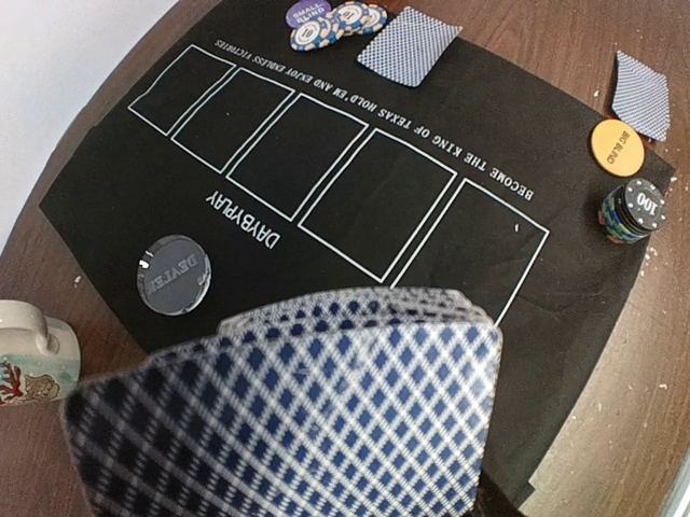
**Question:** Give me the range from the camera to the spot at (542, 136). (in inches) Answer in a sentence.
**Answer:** The estimated depth of the spot at (542, 136) from the camera is 9.6 inches.

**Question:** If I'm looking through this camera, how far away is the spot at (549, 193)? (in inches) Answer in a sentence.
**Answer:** The spot at (549, 193) is at a depth of 9.2 inches.

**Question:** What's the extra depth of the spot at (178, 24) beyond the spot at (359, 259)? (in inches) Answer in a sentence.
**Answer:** Compared with the spot at (359, 259), the spot at (178, 24) is farther from the lens by 4.2 inches.

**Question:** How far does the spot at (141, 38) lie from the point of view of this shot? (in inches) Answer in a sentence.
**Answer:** The picture puts the spot at (141, 38) at a depth of 13.9 inches.

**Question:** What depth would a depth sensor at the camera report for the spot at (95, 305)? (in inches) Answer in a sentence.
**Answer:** The estimated depth of the spot at (95, 305) from the camera is 10.2 inches.

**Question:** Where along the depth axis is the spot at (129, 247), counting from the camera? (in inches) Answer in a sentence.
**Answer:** Seen from the camera, the spot at (129, 247) lies at a depth of 10.2 inches.

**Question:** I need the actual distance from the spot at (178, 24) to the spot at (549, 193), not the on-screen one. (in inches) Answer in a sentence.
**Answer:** A string stretched from the spot at (178, 24) to the spot at (549, 193) would measure 17.8 inches.

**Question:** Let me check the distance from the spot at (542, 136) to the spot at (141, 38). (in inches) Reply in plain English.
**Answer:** Straight-line distance, the spot at (542, 136) to the spot at (141, 38): 19.0 inches.

